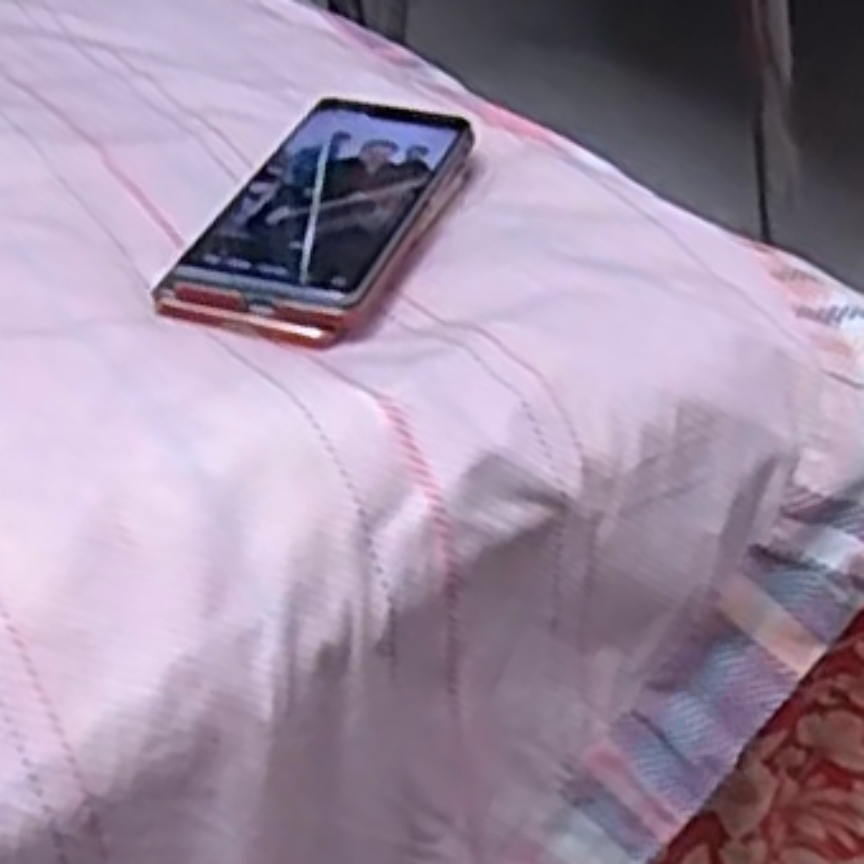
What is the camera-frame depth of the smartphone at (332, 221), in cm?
60.7
